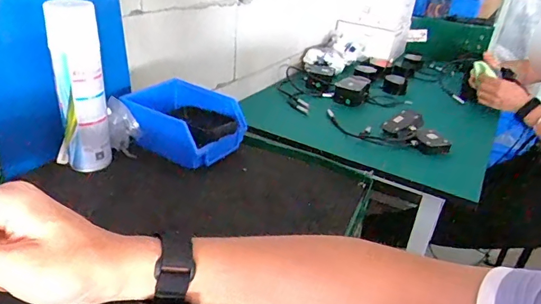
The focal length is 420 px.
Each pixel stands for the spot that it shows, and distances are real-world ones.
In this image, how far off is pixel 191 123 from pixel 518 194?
98.3 cm

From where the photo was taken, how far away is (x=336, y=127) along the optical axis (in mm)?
1027

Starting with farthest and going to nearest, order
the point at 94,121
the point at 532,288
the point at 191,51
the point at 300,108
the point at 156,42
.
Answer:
the point at 300,108 → the point at 191,51 → the point at 156,42 → the point at 94,121 → the point at 532,288

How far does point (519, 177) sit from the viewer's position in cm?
115.3

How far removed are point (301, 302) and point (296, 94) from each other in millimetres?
846

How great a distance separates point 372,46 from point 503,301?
1214 mm

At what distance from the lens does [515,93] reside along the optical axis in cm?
108.5

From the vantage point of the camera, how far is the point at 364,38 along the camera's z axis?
141.2 cm

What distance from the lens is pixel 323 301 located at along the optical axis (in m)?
0.320

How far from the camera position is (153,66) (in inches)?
32.33

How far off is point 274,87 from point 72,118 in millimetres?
688

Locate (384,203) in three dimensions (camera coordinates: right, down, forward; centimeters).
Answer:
(24.6, 11.2, 91.6)

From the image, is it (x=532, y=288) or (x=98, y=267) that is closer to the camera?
(x=98, y=267)

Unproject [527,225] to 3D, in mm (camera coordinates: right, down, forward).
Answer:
(723, 207, 1196)

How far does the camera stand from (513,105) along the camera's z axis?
1091 millimetres

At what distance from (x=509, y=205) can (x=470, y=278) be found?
99.3 cm

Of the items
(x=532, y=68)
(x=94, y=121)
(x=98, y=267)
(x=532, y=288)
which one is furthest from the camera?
(x=532, y=68)

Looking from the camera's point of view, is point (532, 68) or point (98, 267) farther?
point (532, 68)

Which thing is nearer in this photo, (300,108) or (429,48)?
(300,108)

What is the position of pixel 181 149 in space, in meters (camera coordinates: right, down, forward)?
(-0.114, -0.003, 0.537)

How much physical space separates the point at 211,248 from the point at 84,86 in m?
0.275

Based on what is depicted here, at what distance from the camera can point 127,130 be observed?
551 millimetres

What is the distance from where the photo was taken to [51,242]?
0.814ft
